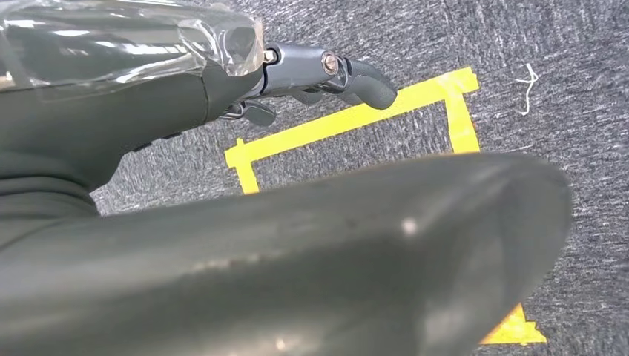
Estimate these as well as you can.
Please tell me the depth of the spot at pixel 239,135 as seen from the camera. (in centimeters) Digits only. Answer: 66.5
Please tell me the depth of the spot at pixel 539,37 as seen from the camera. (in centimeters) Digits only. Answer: 46.9
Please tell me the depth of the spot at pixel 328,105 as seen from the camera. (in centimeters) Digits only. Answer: 59.2
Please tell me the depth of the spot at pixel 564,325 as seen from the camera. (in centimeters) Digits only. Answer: 53.4
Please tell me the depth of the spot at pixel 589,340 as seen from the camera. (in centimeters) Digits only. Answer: 52.6
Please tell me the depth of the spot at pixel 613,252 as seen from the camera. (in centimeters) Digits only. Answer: 49.2
